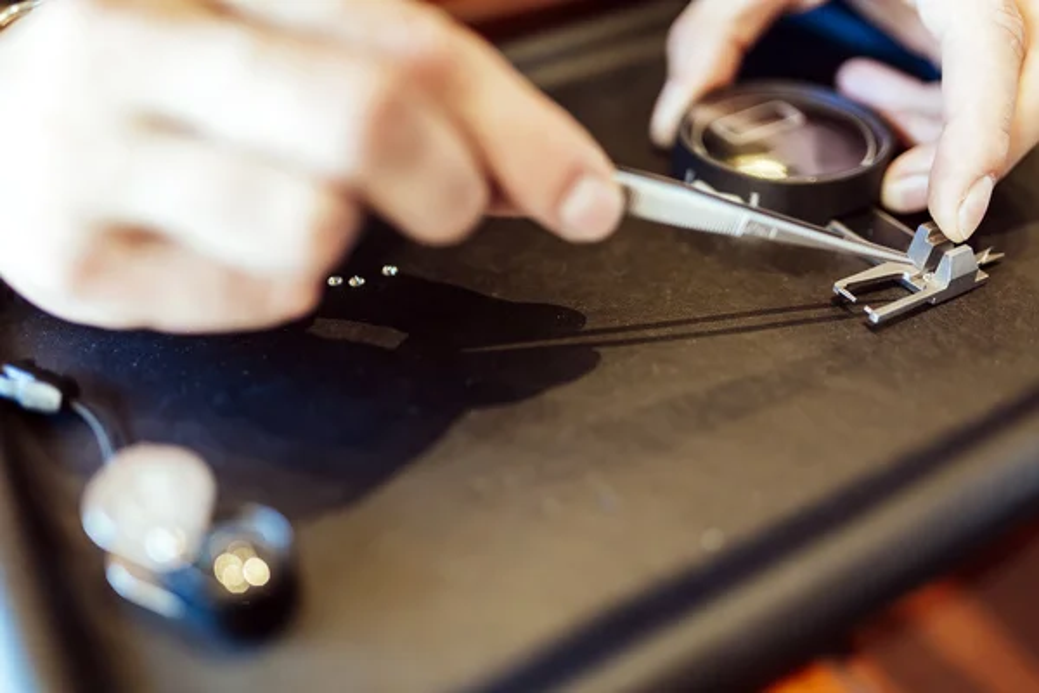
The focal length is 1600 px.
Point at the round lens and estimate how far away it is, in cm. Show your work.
Location: (781, 137)
Opposite edges: (693, 127), (875, 149)
Apparent size = sqrt((875 - 693)**2 + (149 - 127)**2) = 183 px
Real size ~ 4.3 cm
Distance = focal length * real size / apparent size = 1600 * 4.3 / 183 = 37.6 cm
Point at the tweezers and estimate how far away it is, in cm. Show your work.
Location: (733, 217)
Opposite edges: (615, 179), (909, 262)
Apparent size = sqrt((909 - 615)**2 + (262 - 179)**2) = 305 px
Real size ~ 6.3 cm
Distance = focal length * real size / apparent size = 1600 * 6.3 / 305 = 33.0 cm
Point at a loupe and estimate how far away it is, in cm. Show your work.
Location: (787, 149)
Opposite edges: (679, 134), (887, 165)
Apparent size = sqrt((887 - 679)**2 + (165 - 134)**2) = 210 px
Real size ~ 4.9 cm
Distance = focal length * real size / apparent size = 1600 * 4.9 / 210 = 37.3 cm
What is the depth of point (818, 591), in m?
0.28
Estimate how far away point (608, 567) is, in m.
0.28
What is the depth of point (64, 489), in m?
0.29
